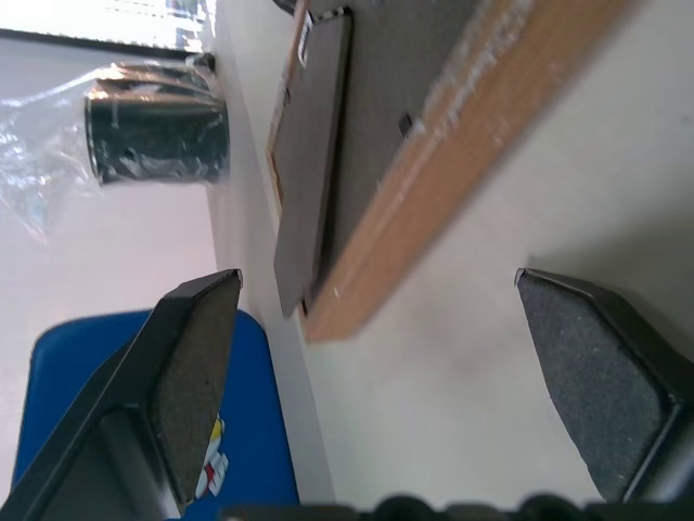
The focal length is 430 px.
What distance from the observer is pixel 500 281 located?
10.5 centimetres

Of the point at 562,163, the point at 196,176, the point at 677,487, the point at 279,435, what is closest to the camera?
the point at 677,487

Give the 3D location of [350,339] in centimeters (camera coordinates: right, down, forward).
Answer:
(0.2, 3.4, 19.1)

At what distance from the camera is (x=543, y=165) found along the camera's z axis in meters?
0.090

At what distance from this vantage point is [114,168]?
1.262 ft

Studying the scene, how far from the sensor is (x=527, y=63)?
80mm

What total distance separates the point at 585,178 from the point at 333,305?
10.0 centimetres

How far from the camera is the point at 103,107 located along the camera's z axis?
1.218 feet

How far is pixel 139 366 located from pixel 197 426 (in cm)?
1.8

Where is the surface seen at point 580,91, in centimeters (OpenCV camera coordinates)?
(4.4, -3.2, 8.0)

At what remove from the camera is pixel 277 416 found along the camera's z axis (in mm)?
301

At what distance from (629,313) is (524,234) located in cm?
3.1

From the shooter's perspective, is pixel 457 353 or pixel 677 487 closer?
pixel 677 487

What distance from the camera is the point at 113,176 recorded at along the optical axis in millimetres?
388

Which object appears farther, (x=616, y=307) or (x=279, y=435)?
(x=279, y=435)

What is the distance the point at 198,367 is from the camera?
75mm

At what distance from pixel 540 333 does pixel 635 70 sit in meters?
0.051

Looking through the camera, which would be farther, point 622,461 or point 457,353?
point 457,353

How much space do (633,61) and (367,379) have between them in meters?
0.140

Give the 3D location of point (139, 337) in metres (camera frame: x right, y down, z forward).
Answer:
(-0.033, 0.012, 0.067)

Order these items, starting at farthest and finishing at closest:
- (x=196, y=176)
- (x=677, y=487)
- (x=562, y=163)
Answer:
(x=196, y=176), (x=562, y=163), (x=677, y=487)

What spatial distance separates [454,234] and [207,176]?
376 millimetres

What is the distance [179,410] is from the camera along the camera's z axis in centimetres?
6.6
